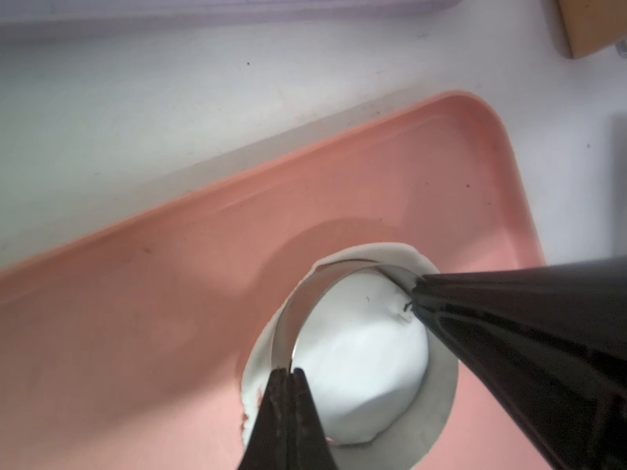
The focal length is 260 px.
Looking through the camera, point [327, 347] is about 11.8 cm away.
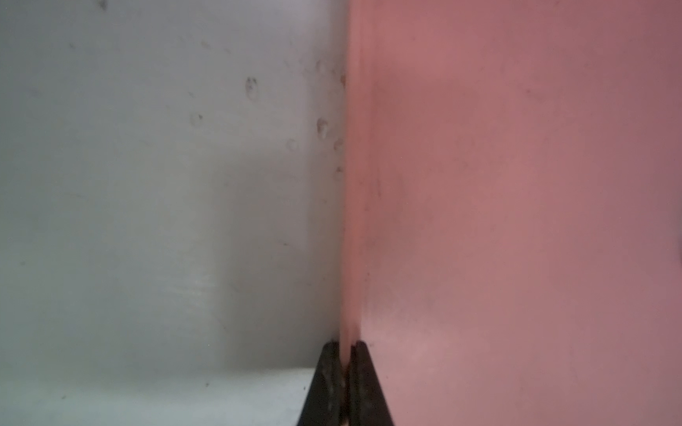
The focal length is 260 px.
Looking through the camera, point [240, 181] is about 7.6 cm away.
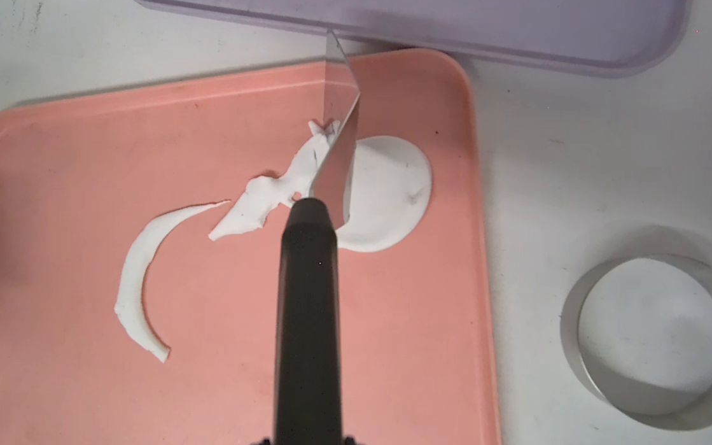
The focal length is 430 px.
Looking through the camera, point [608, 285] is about 26.7 cm away.
